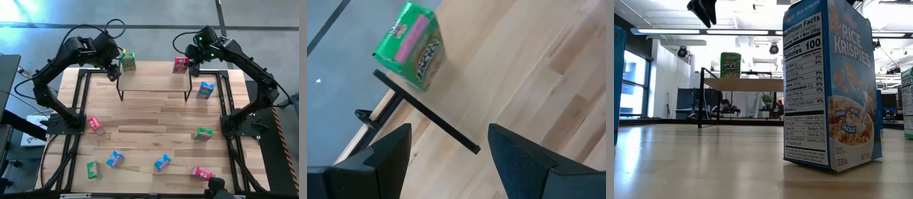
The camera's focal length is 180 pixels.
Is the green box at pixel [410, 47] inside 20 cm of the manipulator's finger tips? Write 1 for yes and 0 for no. 1
